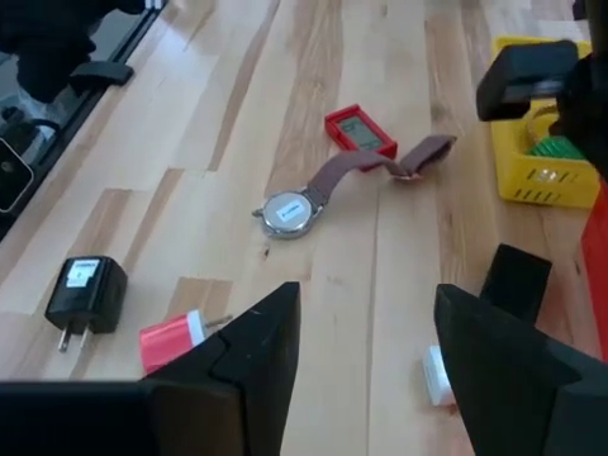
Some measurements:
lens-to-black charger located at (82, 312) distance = 23.3 centimetres
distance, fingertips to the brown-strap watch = 19.6 centimetres
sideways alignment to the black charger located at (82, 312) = left by 15.2 centimetres
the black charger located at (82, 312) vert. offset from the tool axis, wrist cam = down by 7.1 centimetres
